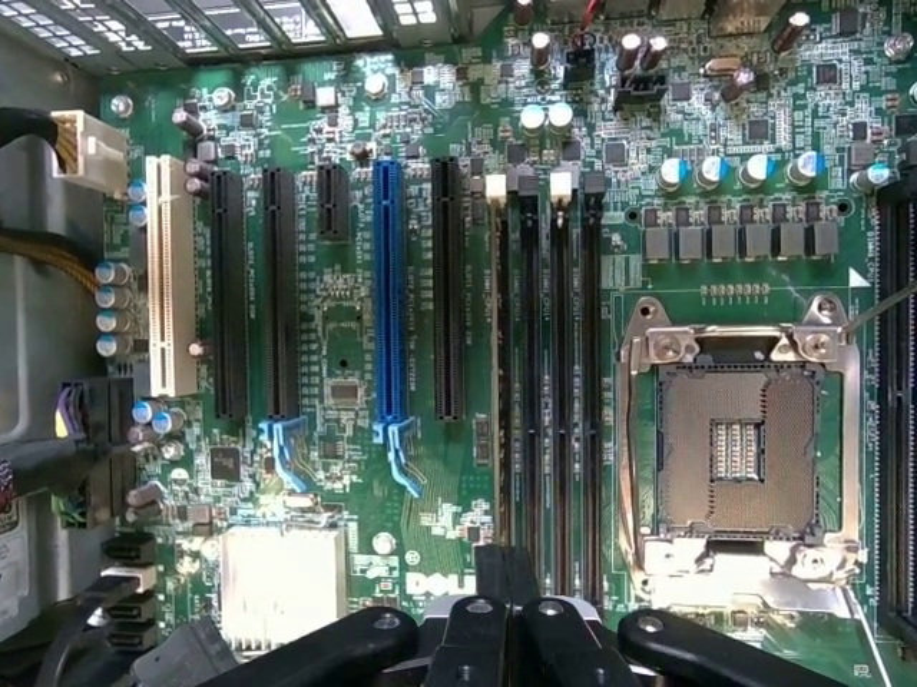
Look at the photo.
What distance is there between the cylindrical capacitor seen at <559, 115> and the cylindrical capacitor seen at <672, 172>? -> around 0.041 m
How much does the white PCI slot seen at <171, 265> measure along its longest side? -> around 0.085 m
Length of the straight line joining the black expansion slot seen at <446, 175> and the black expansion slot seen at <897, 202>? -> around 0.142 m
